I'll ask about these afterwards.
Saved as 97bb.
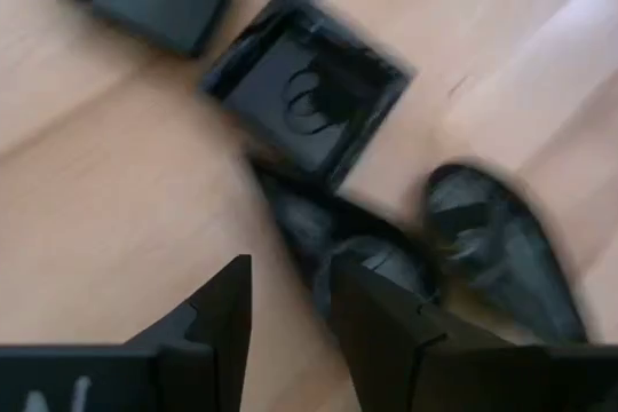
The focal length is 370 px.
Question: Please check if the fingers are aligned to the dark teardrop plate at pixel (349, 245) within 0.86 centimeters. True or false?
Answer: False.

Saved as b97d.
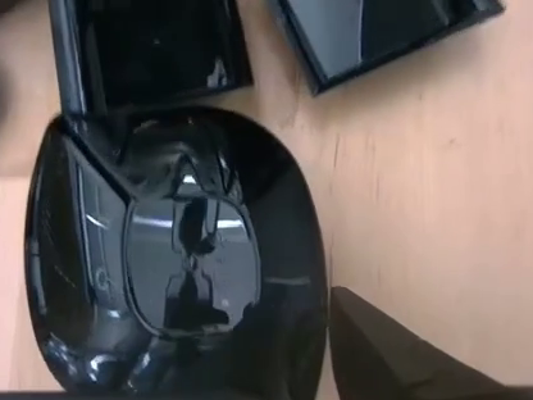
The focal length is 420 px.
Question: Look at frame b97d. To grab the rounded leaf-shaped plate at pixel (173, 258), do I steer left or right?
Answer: left

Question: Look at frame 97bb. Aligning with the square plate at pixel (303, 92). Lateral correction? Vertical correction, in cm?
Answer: 0.6 to the right, 4.9 up

